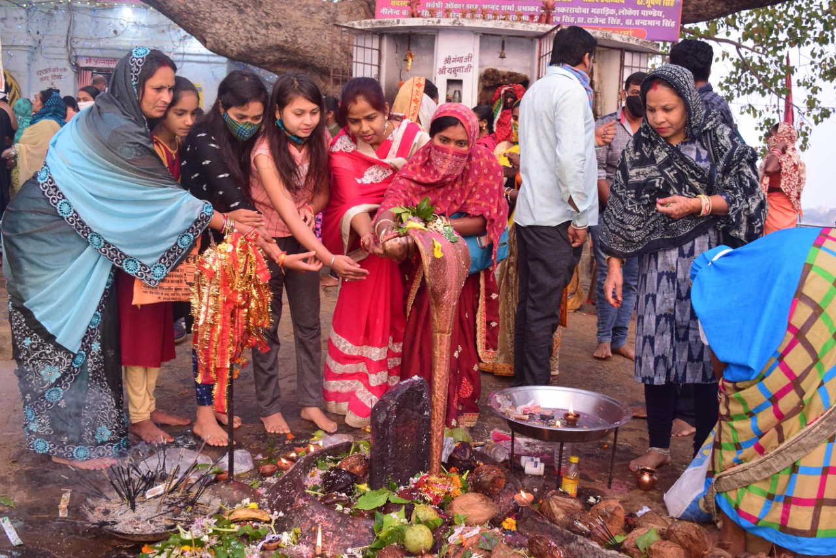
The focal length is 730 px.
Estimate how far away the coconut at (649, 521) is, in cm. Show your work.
Edge pixels: (629, 519), (671, 521)
Actual size ≈ 17.9 cm
Apparent size = √((671 - 629)² + (521 - 519)²) = 42 px
Distance = focal length · actual size / apparent size = 730 · 17.9 / 42 = 311.1 cm
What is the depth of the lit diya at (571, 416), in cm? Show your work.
Edge pixels: (569, 404), (573, 426)
Actual size ≈ 11.0 cm
Apparent size = √((573 - 569)² + (426 - 404)²) = 22 px
Distance = focal length · actual size / apparent size = 730 · 11.0 / 22 = 365.0 cm
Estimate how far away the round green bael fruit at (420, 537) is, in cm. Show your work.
Edge pixels: (418, 523), (418, 554)
Actual size ≈ 12.1 cm
Apparent size = 554 - 523 = 31 px
Distance = focal length · actual size / apparent size = 730 · 12.1 / 31 = 284.9 cm
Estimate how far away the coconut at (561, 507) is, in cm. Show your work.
Edge pixels: (545, 495), (575, 518)
Actual size ≈ 16.2 cm
Apparent size = √((575 - 545)² + (518 - 495)²) = 38 px
Distance = focal length · actual size / apparent size = 730 · 16.2 / 38 = 311.2 cm
